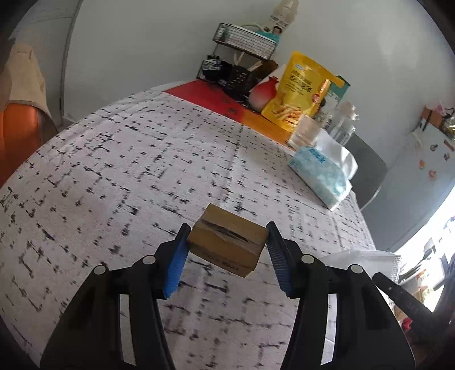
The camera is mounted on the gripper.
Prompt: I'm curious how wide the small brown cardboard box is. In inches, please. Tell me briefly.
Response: The physical width of the small brown cardboard box comes out to 1.7 in.

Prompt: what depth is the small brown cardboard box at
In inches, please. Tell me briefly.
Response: The small brown cardboard box appears at a camera distance of 3.9 in.

